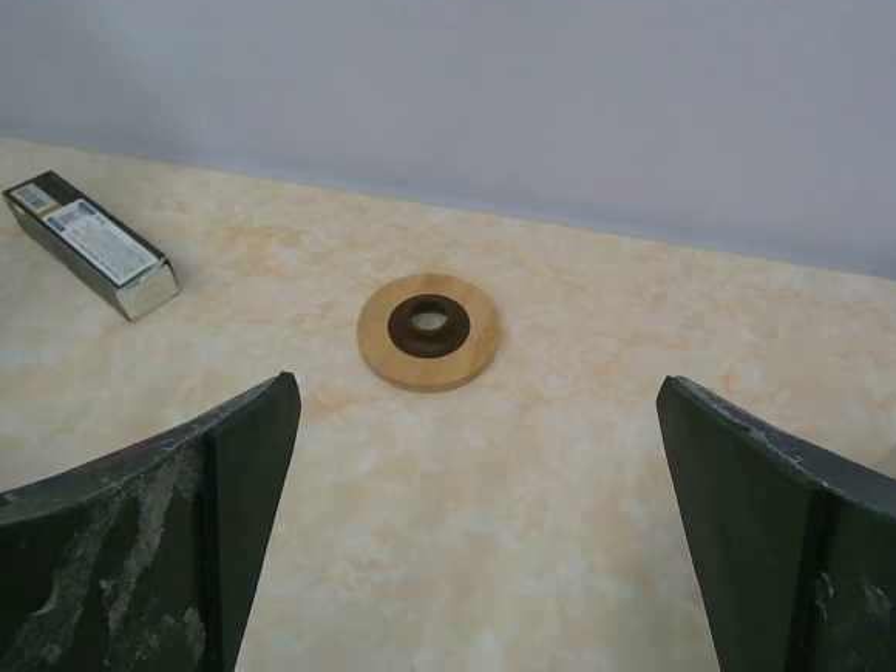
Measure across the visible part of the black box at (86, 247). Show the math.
Physical size ≈ 5.6 cm
Edges: (70, 267), (112, 216)
Size in pixels = √((112 − 70)² + (267 − 216)²) = 66 px
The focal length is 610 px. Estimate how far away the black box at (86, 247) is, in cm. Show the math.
Distance from the camera = focal length × physical size ÷ size in pixels = 610 × 5.6 ÷ 66 = 51.8 cm
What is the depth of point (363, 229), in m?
0.603
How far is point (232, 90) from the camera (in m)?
0.592
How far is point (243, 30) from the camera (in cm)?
54.2
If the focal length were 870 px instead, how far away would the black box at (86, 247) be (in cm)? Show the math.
Distance from the camera = focal length × physical size ÷ size in pixels = 870 × 5.6 ÷ 66 = 73.8 cm
